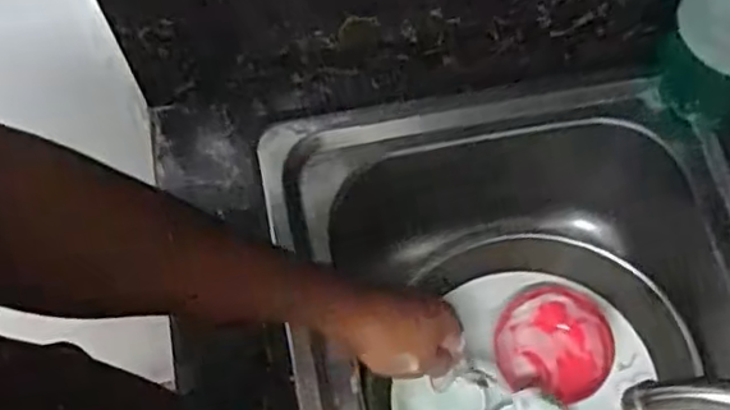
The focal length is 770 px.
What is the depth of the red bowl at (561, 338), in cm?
74.2
